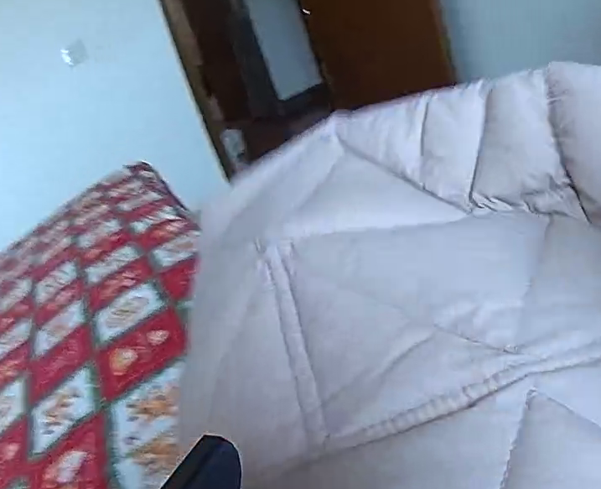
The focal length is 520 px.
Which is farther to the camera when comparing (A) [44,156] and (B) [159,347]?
(A) [44,156]

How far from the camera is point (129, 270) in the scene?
0.58 metres

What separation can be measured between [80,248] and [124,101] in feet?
4.94

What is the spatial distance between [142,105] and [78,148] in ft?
1.08

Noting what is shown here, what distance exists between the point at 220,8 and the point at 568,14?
2.83m

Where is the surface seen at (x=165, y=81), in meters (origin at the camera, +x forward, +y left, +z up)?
(2.138, 0.620, 0.699)

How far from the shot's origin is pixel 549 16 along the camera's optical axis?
4.787 ft

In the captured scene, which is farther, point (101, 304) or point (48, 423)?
point (101, 304)

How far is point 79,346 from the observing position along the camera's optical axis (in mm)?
465

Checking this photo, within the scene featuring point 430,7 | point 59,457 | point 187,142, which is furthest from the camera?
point 187,142

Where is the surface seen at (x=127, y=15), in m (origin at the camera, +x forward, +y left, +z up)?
(1.988, 0.797, 0.964)

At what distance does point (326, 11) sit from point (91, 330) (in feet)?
7.61

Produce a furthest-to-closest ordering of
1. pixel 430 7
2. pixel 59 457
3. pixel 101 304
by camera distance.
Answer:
pixel 430 7 > pixel 101 304 > pixel 59 457

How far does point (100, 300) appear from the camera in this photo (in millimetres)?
540

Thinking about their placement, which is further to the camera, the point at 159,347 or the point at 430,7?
the point at 430,7

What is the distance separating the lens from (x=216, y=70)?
3.68 metres

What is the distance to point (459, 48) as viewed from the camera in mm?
1911

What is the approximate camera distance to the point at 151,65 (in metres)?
2.09

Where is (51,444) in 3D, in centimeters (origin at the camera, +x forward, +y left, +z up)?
(34.6, 20.2, -14.1)

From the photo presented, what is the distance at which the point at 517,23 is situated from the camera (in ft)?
5.23

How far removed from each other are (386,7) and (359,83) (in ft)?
1.80

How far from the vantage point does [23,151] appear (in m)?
1.92

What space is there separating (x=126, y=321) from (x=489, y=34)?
1757mm
